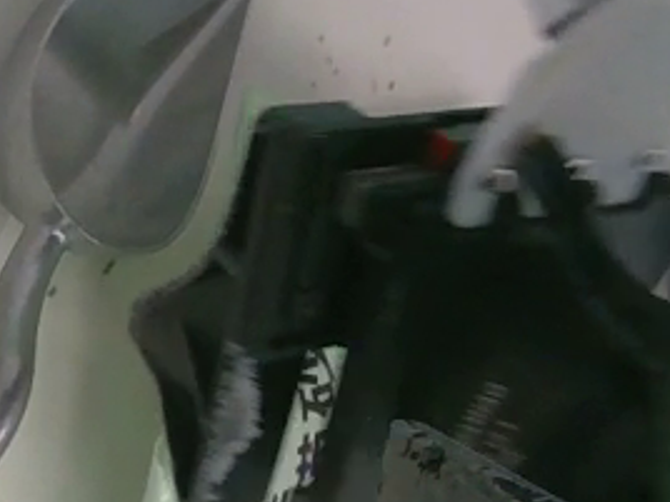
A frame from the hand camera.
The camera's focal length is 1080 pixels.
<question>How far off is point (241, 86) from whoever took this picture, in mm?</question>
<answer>440mm from the camera.</answer>
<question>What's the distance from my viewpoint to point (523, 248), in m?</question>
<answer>The depth is 0.218m.</answer>
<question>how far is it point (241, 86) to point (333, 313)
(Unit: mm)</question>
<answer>About 227mm, straight-line.</answer>
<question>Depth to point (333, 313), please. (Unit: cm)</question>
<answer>It's 23.1cm away.</answer>
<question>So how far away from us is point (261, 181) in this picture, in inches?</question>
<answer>8.5in.</answer>
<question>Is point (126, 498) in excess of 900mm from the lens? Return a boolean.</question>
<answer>False</answer>
